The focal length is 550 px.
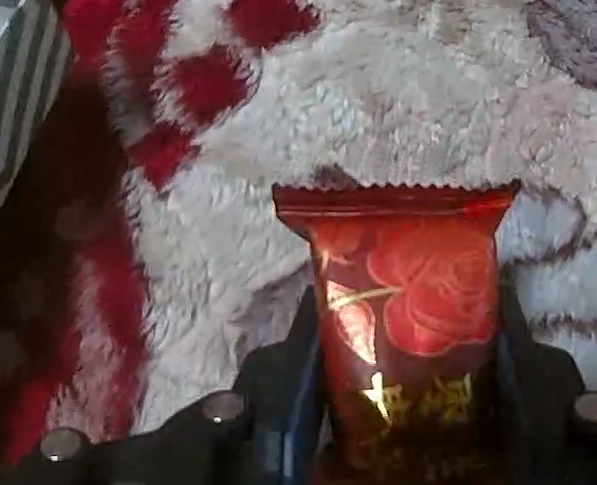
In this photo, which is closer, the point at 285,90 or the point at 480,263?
the point at 480,263

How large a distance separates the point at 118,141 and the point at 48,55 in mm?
36

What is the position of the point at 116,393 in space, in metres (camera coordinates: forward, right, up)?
(0.138, -0.049, -0.041)

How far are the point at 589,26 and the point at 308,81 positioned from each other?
0.11 m

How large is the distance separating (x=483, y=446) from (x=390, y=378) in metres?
0.02

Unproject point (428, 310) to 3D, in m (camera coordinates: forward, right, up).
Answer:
(0.097, 0.023, -0.012)

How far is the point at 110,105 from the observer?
0.17 metres

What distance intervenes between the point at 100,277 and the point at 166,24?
0.09 meters

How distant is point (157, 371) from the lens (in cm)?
14.1

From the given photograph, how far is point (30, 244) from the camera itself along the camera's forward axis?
15.8cm

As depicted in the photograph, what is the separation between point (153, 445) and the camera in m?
0.08

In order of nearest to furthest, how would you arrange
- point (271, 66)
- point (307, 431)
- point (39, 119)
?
point (307, 431) < point (39, 119) < point (271, 66)

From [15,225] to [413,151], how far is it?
127mm

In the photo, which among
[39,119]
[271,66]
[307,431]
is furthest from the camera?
[271,66]

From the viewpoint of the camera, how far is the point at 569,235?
151 millimetres

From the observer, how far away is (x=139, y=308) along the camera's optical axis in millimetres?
148

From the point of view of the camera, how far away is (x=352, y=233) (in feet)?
0.34

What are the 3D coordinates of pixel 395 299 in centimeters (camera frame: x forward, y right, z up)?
(9.8, 1.7, -1.0)

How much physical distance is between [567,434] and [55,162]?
6.27 inches

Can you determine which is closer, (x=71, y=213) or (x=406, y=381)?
(x=406, y=381)

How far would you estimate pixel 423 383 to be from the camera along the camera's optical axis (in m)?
0.09

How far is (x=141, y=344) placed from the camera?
145 millimetres

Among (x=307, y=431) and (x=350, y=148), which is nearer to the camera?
(x=307, y=431)
